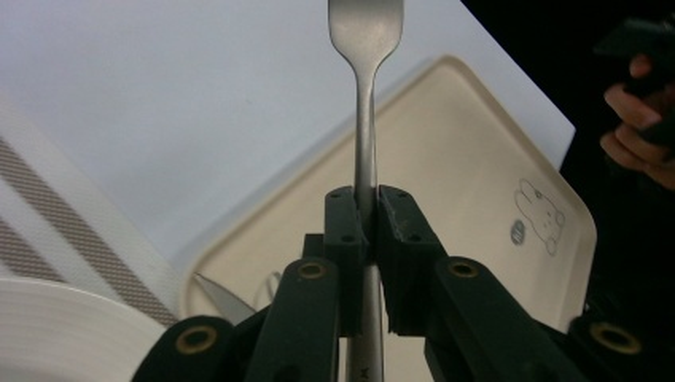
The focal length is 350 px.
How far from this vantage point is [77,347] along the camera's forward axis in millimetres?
134

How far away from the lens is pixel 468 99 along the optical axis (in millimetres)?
385

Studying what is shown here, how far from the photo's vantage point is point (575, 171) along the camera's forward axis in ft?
1.48

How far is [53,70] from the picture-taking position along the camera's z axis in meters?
0.19

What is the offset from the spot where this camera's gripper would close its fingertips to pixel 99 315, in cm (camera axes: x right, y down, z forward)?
(-10.5, 4.3, 2.4)

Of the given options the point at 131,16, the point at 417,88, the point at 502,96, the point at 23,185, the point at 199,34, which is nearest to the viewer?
the point at 23,185

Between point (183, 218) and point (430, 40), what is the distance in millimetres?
340

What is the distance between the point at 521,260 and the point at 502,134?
146 mm

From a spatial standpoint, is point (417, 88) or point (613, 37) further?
point (417, 88)

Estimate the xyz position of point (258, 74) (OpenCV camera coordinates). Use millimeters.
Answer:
(-60, -90, 263)

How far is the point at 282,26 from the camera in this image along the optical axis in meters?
0.29

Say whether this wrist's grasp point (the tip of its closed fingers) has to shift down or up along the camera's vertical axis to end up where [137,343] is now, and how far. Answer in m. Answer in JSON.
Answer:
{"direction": "down", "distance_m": 0.055}

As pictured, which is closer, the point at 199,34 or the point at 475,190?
the point at 199,34

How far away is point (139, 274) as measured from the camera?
178 mm

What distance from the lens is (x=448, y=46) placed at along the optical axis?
41.1 centimetres

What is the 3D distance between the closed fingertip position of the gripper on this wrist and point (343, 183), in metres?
0.14

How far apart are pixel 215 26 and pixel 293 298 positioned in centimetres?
26.0

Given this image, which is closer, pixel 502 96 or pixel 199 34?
pixel 199 34

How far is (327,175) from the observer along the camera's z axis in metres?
0.25

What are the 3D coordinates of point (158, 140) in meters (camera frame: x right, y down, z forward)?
(-0.108, -0.031, 0.208)

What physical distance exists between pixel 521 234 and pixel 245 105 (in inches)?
11.17

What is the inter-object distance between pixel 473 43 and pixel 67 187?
45.5 centimetres

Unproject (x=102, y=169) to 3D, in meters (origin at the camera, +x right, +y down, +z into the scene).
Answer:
(-0.129, -0.012, 0.188)

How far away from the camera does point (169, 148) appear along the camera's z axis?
21.0 cm

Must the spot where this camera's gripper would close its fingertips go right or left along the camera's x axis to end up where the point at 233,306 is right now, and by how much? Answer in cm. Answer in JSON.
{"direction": "left", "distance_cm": 6.7}

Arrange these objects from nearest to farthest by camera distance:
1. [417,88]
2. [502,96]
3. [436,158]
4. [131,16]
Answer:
[131,16] < [436,158] < [417,88] < [502,96]

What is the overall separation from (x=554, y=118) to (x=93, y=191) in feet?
1.73
